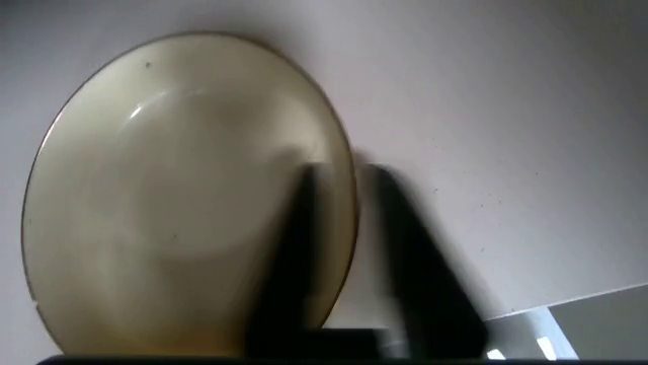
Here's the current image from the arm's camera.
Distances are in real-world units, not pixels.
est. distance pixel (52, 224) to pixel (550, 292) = 20.9 cm.
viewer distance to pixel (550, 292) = 12.0 cm.
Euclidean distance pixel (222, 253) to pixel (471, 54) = 14.0 cm.
